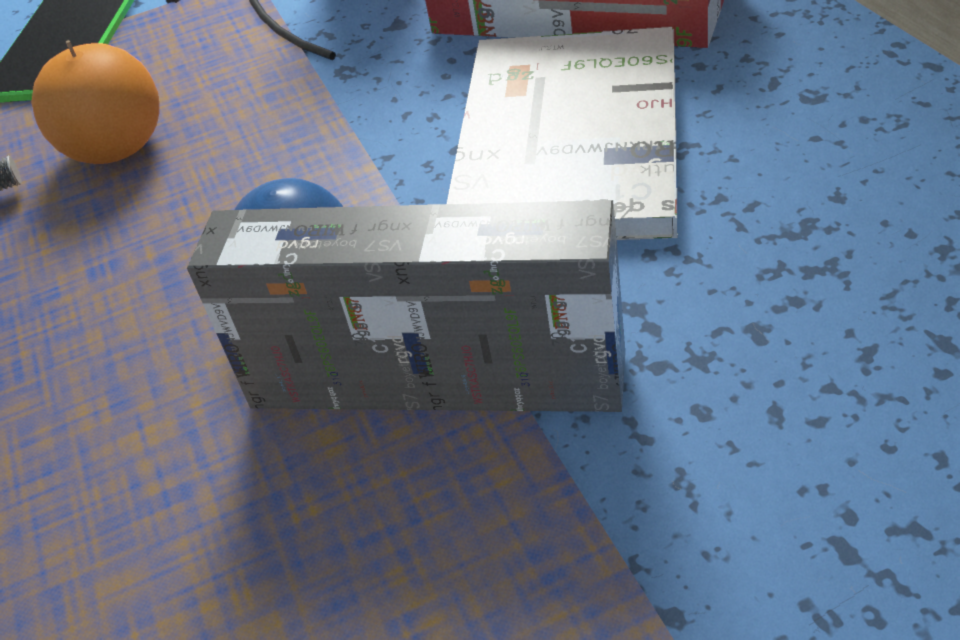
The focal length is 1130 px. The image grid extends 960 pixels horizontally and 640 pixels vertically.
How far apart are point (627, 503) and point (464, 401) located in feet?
0.303

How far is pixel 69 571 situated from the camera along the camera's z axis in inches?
19.83

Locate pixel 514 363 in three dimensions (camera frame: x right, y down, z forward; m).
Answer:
(0.015, 0.020, 0.506)

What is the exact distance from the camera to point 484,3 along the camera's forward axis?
0.749 metres

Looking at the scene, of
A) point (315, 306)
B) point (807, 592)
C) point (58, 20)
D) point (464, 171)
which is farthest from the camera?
point (58, 20)

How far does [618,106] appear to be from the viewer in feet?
2.180

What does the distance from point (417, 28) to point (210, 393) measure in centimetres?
34.0

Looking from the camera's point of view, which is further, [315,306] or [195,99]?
[195,99]

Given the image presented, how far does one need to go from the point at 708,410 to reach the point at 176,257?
0.318 metres

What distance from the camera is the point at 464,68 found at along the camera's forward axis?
74.5 cm

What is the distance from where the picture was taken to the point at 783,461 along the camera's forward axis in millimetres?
491

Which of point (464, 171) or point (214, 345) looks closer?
point (214, 345)

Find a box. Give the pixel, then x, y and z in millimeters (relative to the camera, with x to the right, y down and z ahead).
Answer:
(418, 305), at (-27, -6, 486)

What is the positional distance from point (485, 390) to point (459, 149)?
0.190 meters

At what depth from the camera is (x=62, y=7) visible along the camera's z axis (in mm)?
868

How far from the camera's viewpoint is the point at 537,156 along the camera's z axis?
64.2cm

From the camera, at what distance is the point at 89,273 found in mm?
649

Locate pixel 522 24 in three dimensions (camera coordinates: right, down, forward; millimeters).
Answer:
(28, -197, 751)
